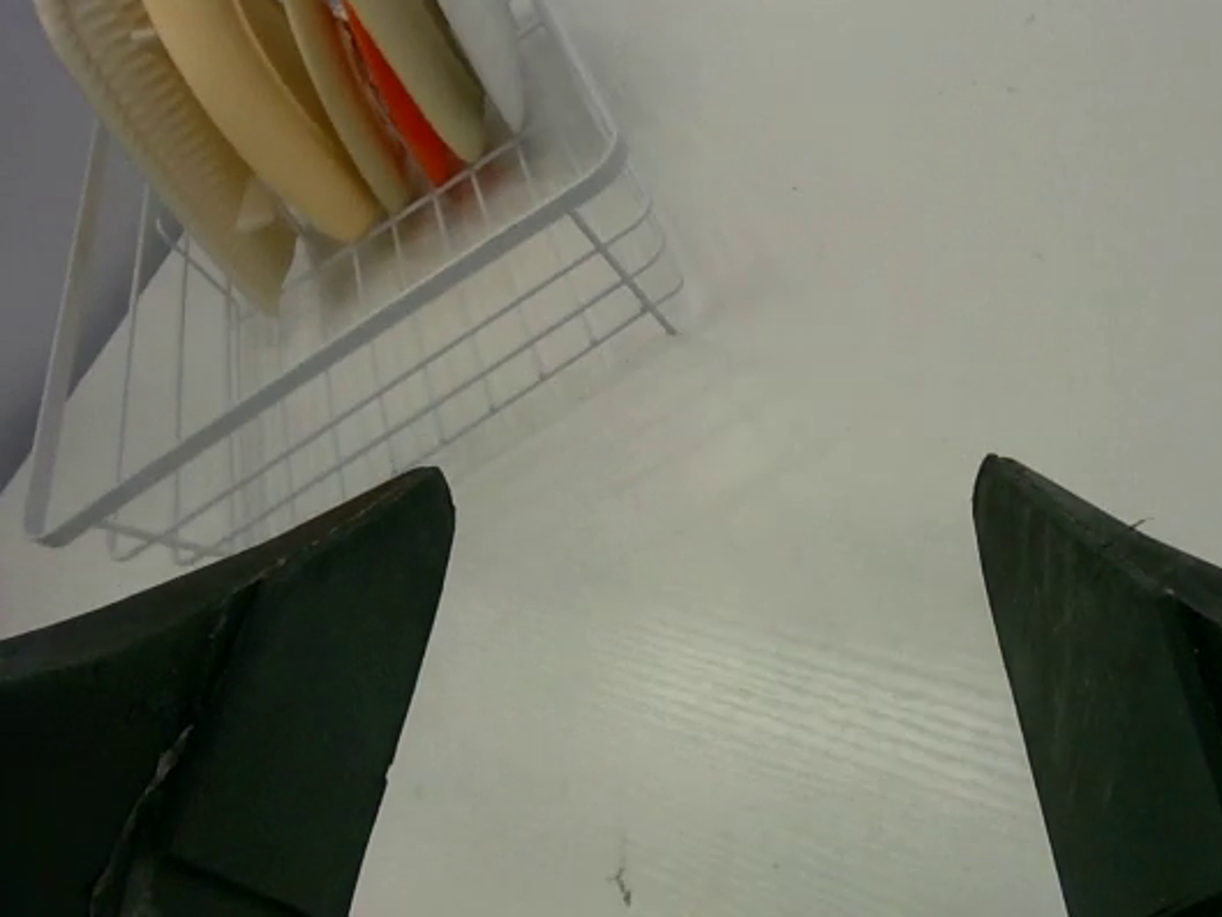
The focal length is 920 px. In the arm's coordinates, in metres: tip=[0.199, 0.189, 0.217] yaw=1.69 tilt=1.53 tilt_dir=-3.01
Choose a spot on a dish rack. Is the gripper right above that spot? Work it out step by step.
Dish rack: at (222, 421)
Going straight down, the gripper lands at: (990, 770)
Error right in the image ≈ -0.254 m
Error up in the image ≈ 0.129 m
Image right, in the arm's axes = (cos(yaw), sin(yaw)) = (cos(1.69), sin(1.69)) = (-0.119, 0.993)
Image up, in the arm's axes = (-sin(yaw), cos(yaw)) = (-0.993, -0.119)
Move = error right × image right + error up × image up = -0.254 × (-0.119, 0.993) + 0.129 × (-0.993, -0.119) = (-0.098, -0.268) m
Target = tip + move = (0.199, 0.189) + (-0.098, -0.268) = (0.101, -0.079) m
Length of the move = √((-0.098)² + (-0.268)²) = 0.285 m
Lined up (within 0.02 m)? 0.285 ≥ 0.02, so no
